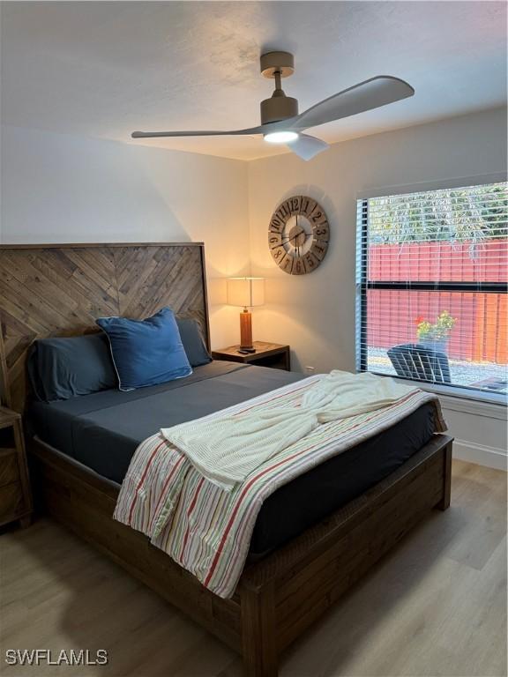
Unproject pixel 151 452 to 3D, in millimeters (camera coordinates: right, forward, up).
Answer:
(-449, 2092, -499)

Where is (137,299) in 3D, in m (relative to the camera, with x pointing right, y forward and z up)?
(-0.91, 3.74, 0.31)

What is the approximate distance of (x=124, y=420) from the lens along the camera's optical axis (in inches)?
97.0

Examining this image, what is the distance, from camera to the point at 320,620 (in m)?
2.04

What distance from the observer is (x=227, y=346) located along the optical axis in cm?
461

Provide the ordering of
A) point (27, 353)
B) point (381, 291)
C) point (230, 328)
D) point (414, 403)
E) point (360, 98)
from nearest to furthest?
point (360, 98) → point (414, 403) → point (27, 353) → point (381, 291) → point (230, 328)

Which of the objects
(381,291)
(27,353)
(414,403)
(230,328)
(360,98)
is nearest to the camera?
(360,98)

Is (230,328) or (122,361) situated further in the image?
(230,328)

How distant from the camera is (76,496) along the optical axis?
2600 mm

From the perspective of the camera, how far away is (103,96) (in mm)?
2568

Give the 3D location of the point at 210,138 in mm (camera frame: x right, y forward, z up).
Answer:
(-328, 3600, 1501)

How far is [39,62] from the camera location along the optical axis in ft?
6.88

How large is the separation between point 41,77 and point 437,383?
127 inches

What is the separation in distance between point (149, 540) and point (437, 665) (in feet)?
4.07

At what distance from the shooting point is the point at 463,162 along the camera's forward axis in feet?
10.8

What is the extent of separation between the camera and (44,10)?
1.66m

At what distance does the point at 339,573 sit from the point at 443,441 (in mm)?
1095

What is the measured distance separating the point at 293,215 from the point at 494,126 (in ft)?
5.64

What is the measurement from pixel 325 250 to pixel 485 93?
166 cm

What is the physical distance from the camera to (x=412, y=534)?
261cm

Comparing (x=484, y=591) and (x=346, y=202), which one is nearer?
(x=484, y=591)

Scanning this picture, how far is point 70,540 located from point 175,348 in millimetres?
1368
